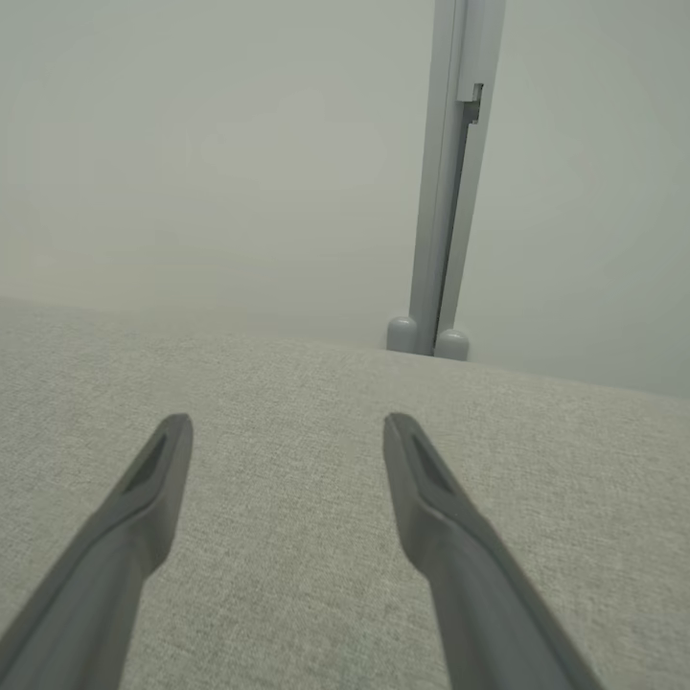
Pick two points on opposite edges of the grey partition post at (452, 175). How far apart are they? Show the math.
Actual span ≈ 5.9 cm
Opposite edges: (423, 171), (477, 179)
Span in the image = √((477 − 423)² + (179 − 171)²) = 55 px
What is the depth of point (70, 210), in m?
0.756
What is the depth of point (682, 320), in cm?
47.6
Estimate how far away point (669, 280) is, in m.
0.462
